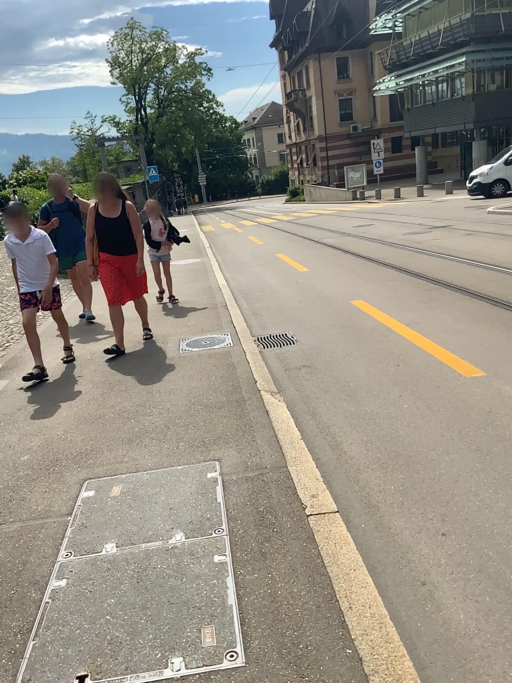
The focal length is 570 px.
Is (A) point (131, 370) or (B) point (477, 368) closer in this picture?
(B) point (477, 368)

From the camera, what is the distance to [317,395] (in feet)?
13.4

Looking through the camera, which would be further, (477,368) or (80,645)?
(477,368)

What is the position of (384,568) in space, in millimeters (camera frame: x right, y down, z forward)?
(515, 933, 2258)

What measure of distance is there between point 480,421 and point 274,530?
1.59m

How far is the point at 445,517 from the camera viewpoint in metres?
2.53

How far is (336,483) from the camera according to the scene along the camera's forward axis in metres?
2.92

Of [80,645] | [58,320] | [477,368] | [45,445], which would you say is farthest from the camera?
[58,320]

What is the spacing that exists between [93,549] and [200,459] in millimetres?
857

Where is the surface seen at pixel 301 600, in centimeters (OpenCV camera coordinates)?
(17, 95, 202)

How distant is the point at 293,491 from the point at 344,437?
2.56ft

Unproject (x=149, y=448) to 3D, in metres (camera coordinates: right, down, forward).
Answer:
(-0.62, 0.67, 3.34)

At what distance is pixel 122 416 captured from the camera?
383cm

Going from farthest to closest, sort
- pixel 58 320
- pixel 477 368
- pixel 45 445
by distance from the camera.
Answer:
pixel 58 320 → pixel 477 368 → pixel 45 445

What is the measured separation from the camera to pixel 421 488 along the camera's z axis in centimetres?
278

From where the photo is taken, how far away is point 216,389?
4.20 meters

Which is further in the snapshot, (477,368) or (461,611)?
(477,368)

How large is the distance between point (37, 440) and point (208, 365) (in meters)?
1.60

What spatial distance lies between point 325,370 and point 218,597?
2.63 m

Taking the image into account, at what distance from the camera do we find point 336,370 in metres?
4.51

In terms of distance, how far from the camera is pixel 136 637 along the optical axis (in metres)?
1.91

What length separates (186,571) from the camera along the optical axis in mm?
2238

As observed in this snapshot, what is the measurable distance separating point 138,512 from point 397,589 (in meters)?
1.22
